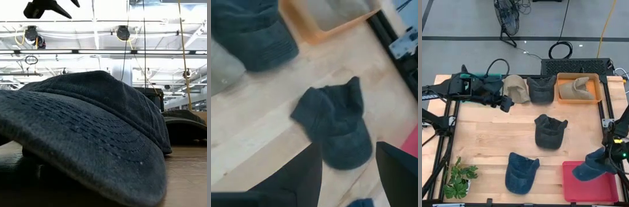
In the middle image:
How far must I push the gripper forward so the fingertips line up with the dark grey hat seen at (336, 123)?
271 mm

